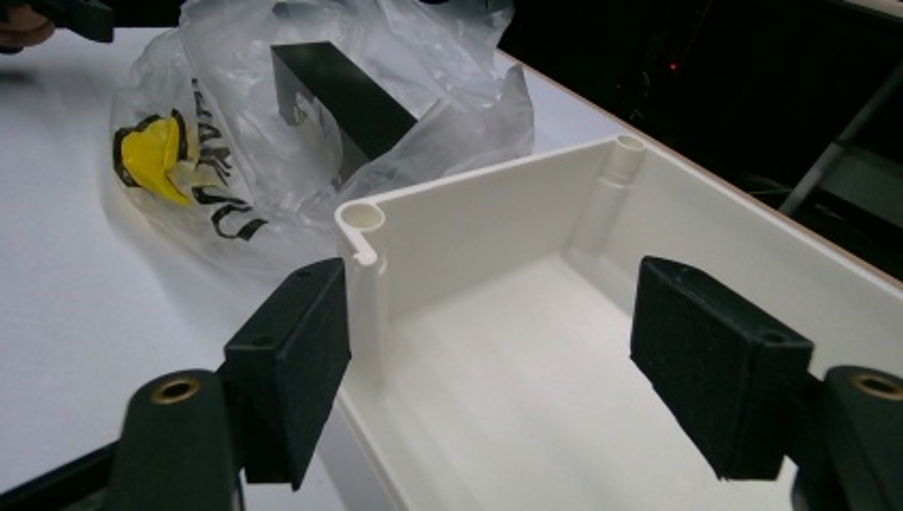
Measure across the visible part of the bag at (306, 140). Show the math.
Physical size ≈ 24.6 cm
Endpoints: (113, 140), (531, 140)
Size in pixels = 531 − 113 = 418 px
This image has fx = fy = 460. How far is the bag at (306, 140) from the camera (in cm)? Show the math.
Depth = focal length × physical size ÷ size in pixels = 460 × 24.6 ÷ 418 = 27.1 cm
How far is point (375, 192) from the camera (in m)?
0.200
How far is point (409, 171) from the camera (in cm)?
20.3
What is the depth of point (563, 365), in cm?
24.3
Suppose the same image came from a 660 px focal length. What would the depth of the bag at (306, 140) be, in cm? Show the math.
Depth = focal length × physical size ÷ size in pixels = 660 × 24.6 ÷ 418 = 38.8 cm
